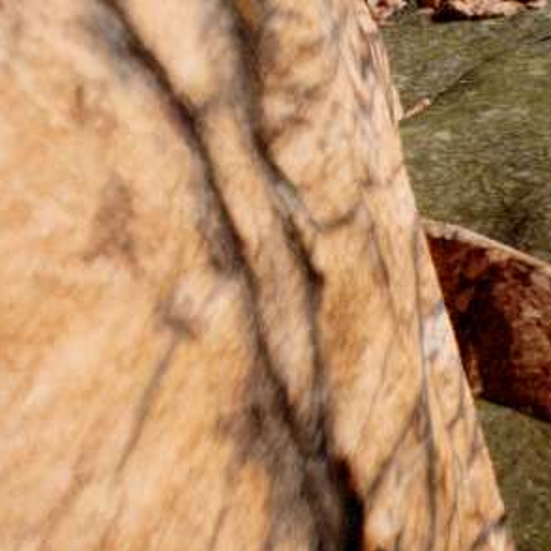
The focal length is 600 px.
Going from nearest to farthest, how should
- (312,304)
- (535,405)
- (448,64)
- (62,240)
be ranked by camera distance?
(62,240) → (312,304) → (535,405) → (448,64)

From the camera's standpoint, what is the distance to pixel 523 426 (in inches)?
516

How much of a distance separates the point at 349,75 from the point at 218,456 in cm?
393

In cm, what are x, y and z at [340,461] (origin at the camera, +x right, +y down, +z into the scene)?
(61, 166, 611)

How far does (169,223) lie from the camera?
3926mm

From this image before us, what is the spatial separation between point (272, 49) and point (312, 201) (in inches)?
57.2

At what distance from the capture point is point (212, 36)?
443 centimetres

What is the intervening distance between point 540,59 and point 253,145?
37950 mm

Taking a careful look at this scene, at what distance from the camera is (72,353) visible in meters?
3.41

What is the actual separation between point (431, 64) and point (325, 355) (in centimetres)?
5706

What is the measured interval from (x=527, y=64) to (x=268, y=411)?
123ft

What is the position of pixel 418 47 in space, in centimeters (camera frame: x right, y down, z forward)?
(1563, -2476, 6135)

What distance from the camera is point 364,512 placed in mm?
6642

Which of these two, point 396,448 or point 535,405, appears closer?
point 396,448

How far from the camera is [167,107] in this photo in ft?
13.2

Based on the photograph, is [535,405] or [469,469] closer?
[469,469]

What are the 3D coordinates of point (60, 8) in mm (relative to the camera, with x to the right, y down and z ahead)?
(-1277, -1584, 3318)

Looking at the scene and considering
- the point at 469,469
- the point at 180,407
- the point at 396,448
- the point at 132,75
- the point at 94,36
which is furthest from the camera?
the point at 469,469

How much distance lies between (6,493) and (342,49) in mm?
4866

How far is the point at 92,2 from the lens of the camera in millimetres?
3529

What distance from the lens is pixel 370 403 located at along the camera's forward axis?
6551 millimetres

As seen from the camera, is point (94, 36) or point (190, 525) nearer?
point (94, 36)

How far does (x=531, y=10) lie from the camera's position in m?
63.3
